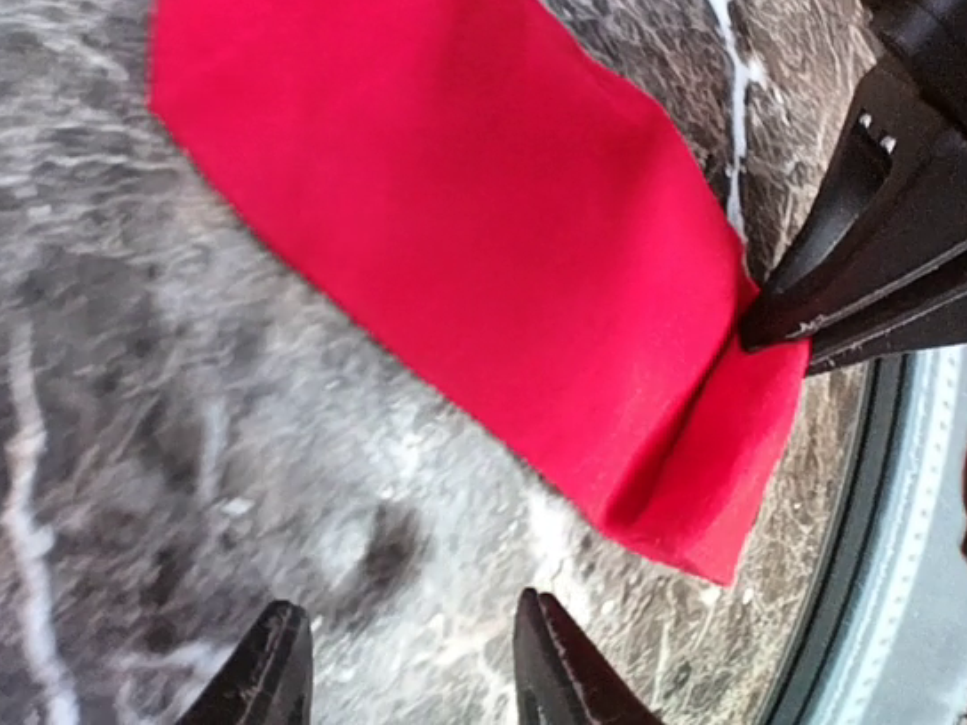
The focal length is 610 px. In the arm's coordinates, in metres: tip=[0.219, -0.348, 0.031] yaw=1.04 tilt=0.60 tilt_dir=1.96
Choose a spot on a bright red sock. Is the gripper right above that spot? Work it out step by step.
Bright red sock: at (487, 196)
Where the gripper would land: (372, 578)
Gap right in the picture ≈ 0.022 m
Gap up in the picture ≈ 0.072 m
Picture right, in the arm's axes = (cos(yaw), sin(yaw)) = (cos(1.04), sin(1.04)) = (0.506, 0.862)
Picture up, in the arm's axes = (-sin(yaw), cos(yaw)) = (-0.862, 0.506)
Move = gap right × picture right + gap up × picture up = 0.022 × (0.506, 0.862) + 0.072 × (-0.862, 0.506) = (-0.051, 0.055) m
Target = tip + move = (0.219, -0.348) + (-0.051, 0.055) = (0.168, -0.293) m
Distance to move = √((-0.051)² + 0.055²) = 0.075 m
Lined up (within 0.02 m)? 0.075 ≥ 0.02, so no
